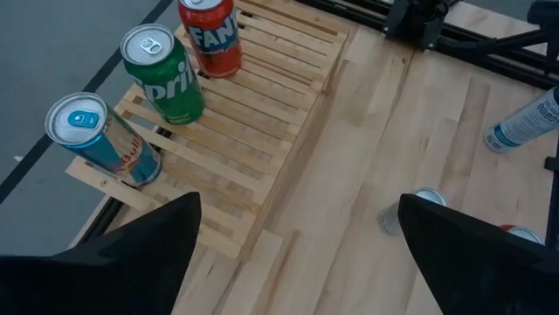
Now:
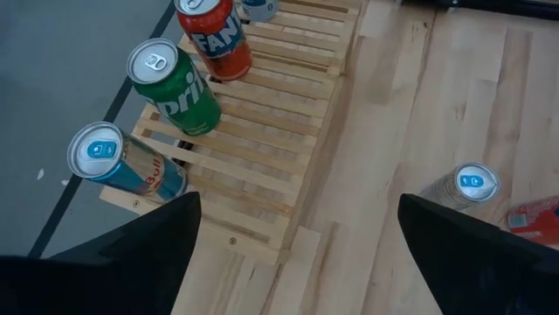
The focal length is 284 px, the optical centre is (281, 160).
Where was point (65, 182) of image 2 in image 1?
[19, 158]
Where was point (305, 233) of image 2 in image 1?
[267, 236]
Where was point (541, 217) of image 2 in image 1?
hidden
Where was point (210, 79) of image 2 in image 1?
[199, 73]
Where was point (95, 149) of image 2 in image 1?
[76, 117]
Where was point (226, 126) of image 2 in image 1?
[207, 120]
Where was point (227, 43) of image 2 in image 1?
[222, 42]
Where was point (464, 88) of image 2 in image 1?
[430, 123]
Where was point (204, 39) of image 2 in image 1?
[201, 34]
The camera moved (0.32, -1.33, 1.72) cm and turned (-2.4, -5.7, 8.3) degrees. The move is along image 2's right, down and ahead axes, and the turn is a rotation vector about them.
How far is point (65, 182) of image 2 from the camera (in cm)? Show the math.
In image 1: (19, 158)
Lens distortion: small
With the camera's turn undone = (19, 158) rotated by (2.4, 5.7, -8.3) degrees = (69, 180)
Parallax in x = 69 − 65 = 4 px, too small to triangulate
Depth ≈ 151.6 cm
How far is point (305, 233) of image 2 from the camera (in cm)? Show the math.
In image 1: (267, 236)
Lens distortion: small
With the camera's turn undone = (267, 236) rotated by (2.4, 5.7, -8.3) degrees = (305, 223)
Parallax in y = 223 − 233 = -10 px
Pixels from centre = 223 − 160 = 63 px
Depth = (focal length × move down − pixels from centre × move ahead) / parallax = (284 × (-1.33) − 63 × 1.72) / (-10) = (-377.72 − 108.36) / (-10) = -486.08 / (-10) = 48.6 cm
